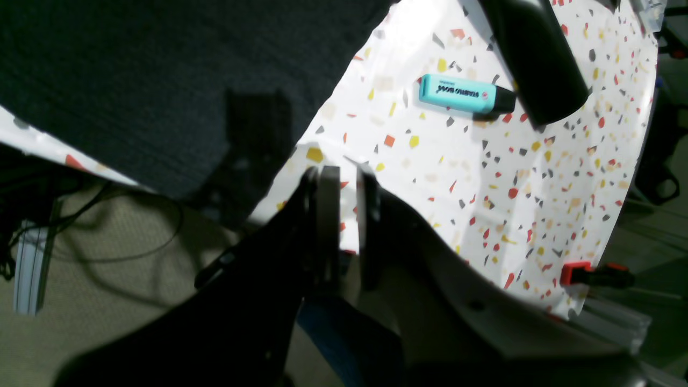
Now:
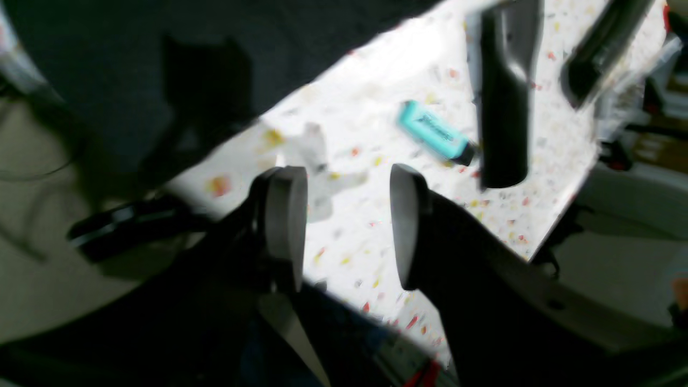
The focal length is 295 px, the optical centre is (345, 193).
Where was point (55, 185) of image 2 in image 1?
[171, 253]
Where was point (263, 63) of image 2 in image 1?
[281, 102]
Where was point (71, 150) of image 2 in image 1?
[173, 222]
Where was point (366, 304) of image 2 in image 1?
hidden
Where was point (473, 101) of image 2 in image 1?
[488, 48]
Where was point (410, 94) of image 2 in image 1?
[421, 70]
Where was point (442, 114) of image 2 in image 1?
[461, 74]
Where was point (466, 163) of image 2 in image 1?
[509, 110]
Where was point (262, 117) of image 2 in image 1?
[298, 143]
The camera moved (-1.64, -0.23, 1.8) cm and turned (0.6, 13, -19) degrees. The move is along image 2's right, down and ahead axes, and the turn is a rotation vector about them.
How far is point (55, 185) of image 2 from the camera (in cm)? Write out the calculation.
Match in image 1: (171, 253)
Lens distortion: small
Corrected for the turn = (171, 253) rotated by (-0.6, -13, 19) degrees = (52, 184)
Parallax in x = 52 − 55 = -3 px, too small to triangulate
Depth ≈ 68.3 cm
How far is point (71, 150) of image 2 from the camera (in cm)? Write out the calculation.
Match in image 1: (173, 222)
Lens distortion: small
Corrected for the turn = (173, 222) rotated by (-0.6, -13, 19) degrees = (68, 150)
Parallax in x = 68 − 71 = -3 px, too small to triangulate
Depth ≈ 67.9 cm
